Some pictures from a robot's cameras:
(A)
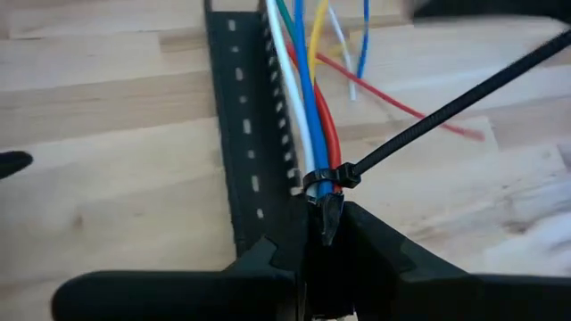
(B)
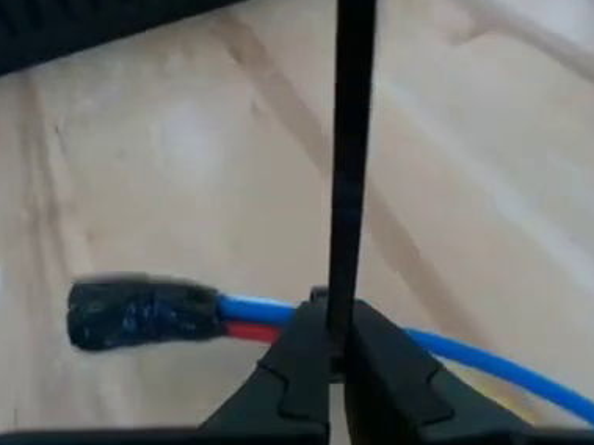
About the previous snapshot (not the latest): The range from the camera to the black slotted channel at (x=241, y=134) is 24 centimetres.
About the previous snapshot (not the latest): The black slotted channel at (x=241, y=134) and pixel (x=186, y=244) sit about 10 centimetres from each other.
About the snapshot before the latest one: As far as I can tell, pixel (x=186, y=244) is 21 centimetres from the camera.
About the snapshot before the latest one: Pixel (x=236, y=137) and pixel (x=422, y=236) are 19 centimetres apart.
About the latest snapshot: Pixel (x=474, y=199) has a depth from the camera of 18 centimetres.
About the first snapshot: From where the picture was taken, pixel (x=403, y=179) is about 27 centimetres away.
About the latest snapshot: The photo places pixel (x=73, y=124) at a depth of 22 centimetres.
